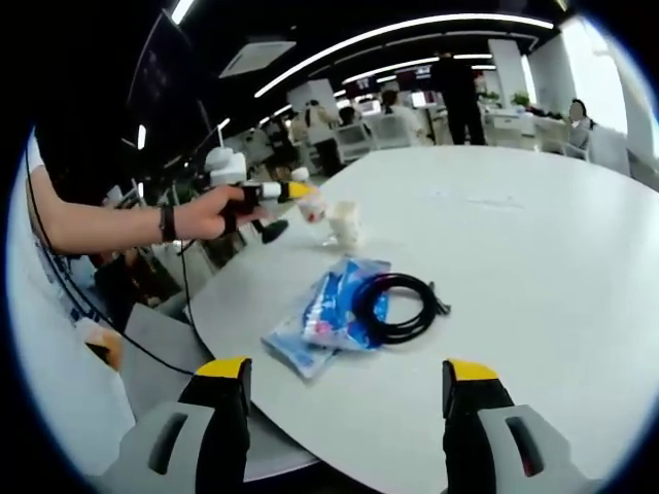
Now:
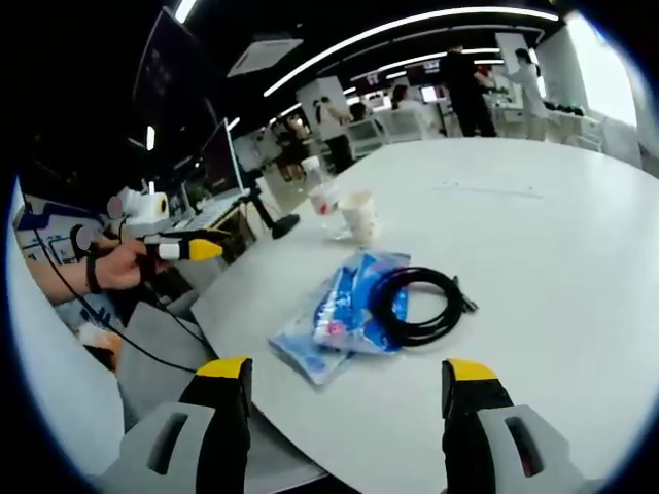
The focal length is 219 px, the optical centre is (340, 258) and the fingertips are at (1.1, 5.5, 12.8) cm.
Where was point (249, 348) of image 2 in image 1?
[243, 347]
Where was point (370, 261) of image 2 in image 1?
[353, 268]
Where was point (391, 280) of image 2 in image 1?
[373, 285]
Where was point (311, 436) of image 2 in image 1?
[304, 429]
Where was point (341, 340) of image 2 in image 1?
[327, 338]
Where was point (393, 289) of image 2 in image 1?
[374, 293]
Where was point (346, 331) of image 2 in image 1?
[331, 331]
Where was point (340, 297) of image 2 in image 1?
[326, 300]
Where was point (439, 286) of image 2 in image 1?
[416, 291]
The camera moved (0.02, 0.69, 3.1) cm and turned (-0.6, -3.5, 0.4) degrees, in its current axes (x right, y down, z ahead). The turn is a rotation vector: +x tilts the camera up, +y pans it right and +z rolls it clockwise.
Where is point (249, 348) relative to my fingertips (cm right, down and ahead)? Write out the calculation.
Match in image 1: (243, 347)
Lens distortion: too large to triangulate
Estimated depth ~ 30.9 cm
Right of the camera ~ -14.6 cm
Down from the camera ~ 14.4 cm
From the fingertips = (right, down, depth) - fingertips = (-14.6, 14.4, 30.9) - (1.1, 5.5, 12.8) = (-15.7, 8.9, 18.1) cm
Between the fingers? no
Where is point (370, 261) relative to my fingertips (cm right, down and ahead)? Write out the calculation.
Match in image 1: (353, 268)
Lens distortion: small
Corrected for the turn = (353, 268) rotated by (0.6, 3.5, -0.4) degrees = (367, 266)
Disparity in y = 266 - 261 = 5 px, too small to triangulate
Estimated depth ~ 30.0 cm
Right of the camera = (x - centre x) * depth / focal length = (370 - 340) * 30.0 / 219 = 4.1 cm
Down from the camera = (y - centre y) * depth / focal length = (261 - 258) * 30.0 / 219 = 0.4 cm
From the fingertips = (right, down, depth) - fingertips = (4.1, 0.4, 30.0) - (1.1, 5.5, 12.8) = (3.0, -5.1, 17.2) cm
Between the fingers? no
